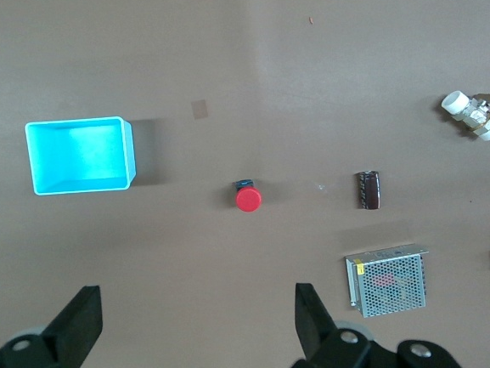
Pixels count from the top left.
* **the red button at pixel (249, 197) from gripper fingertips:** 33.2 cm
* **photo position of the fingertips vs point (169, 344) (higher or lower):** higher
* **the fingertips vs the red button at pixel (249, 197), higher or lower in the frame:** lower
